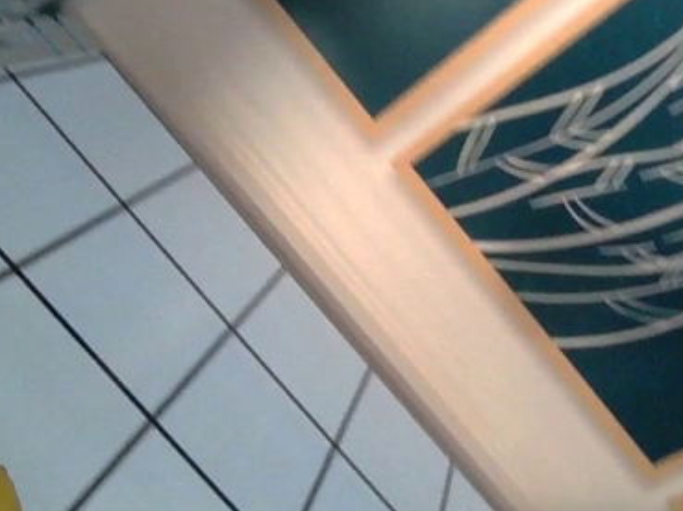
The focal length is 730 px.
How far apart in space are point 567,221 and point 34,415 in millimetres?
368

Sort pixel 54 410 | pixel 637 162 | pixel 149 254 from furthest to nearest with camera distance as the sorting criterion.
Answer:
pixel 637 162
pixel 149 254
pixel 54 410

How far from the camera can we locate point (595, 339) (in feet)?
1.788

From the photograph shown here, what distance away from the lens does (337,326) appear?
556mm

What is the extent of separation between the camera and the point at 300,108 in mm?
537

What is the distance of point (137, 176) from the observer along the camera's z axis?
0.473 metres

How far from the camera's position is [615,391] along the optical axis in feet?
1.821

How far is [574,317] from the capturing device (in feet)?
1.782

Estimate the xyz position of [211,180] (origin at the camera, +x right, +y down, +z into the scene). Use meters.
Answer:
(-0.095, -0.056, 0.543)

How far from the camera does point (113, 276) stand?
40.4 cm

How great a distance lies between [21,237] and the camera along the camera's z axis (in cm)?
37.1

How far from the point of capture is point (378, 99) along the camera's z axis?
1.712 feet

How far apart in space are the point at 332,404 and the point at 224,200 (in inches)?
6.44

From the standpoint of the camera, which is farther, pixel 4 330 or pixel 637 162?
pixel 637 162

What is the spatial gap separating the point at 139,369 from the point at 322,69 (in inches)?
10.05

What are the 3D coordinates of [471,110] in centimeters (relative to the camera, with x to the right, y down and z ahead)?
(9.1, -10.2, 50.9)

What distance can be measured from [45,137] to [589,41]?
0.346 m

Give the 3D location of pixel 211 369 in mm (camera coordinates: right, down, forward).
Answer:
(-74, 65, 422)

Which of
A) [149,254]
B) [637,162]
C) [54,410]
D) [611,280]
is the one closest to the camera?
[54,410]

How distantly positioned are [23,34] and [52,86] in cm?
5.2

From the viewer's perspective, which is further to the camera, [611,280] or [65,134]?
[611,280]

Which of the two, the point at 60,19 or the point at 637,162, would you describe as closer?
the point at 637,162

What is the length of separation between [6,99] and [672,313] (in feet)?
1.520
